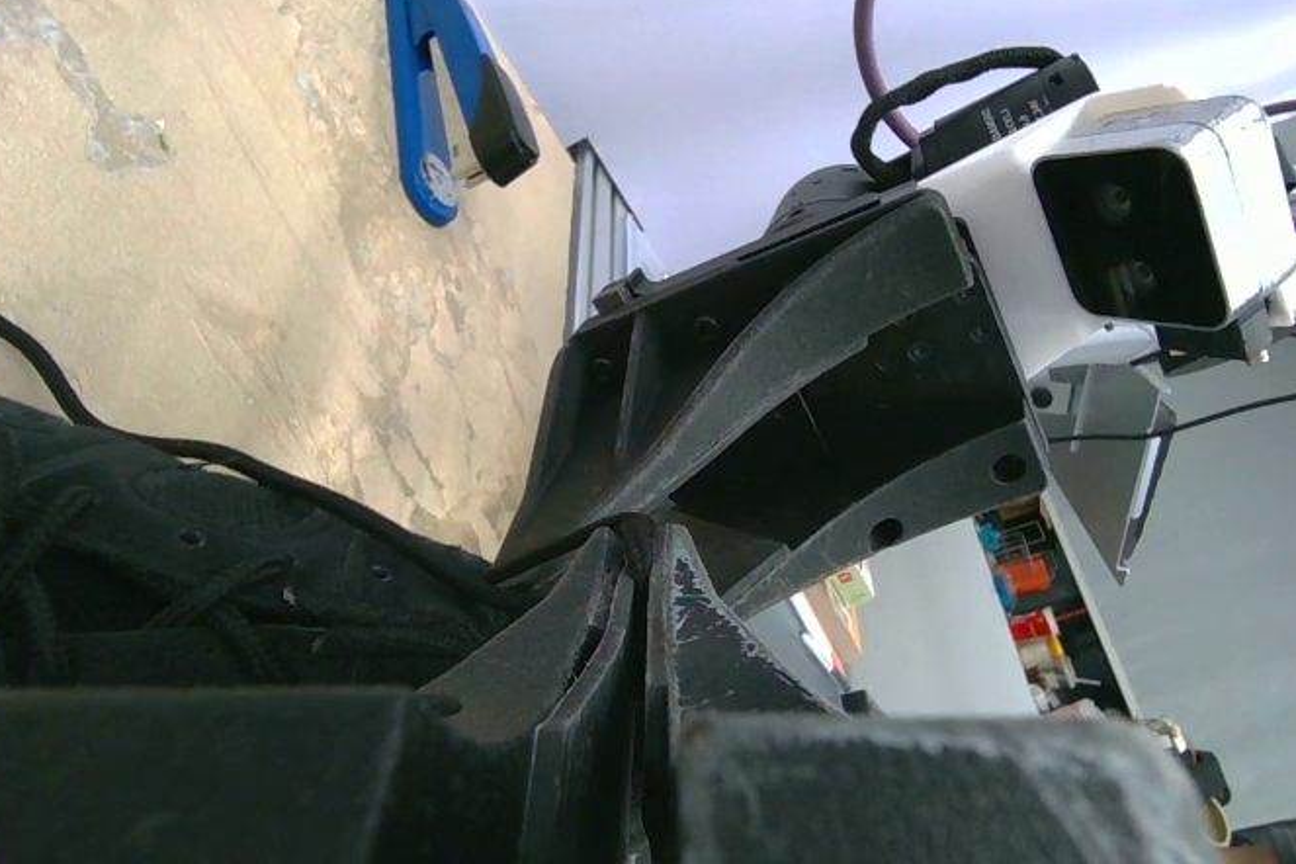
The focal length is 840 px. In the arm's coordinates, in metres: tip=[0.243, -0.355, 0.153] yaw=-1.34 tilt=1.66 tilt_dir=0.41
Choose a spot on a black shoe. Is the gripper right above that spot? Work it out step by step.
Black shoe: at (71, 561)
Where the gripper would land: (84, 752)
Offset right in the image ~ -0.035 m
Offset up in the image ~ 0.016 m
Image right, in the arm's axes = (cos(yaw), sin(yaw)) = (cos(-1.34), sin(-1.34)) = (0.229, -0.973)
Image up, in the arm's axes = (-sin(yaw), cos(yaw)) = (0.973, 0.229)
Move = offset right * image right + offset up * image up = -0.035 * (0.229, -0.973) + 0.016 * (0.973, 0.229) = (0.008, 0.038) m
Target = tip + move = (0.243, -0.355) + (0.008, 0.038) = (0.251, -0.317) m
Distance to move = sqrt(0.008**2 + 0.038**2) = 0.039 m
Lined up (within 0.02 m)? 0.039 >= 0.02, so no
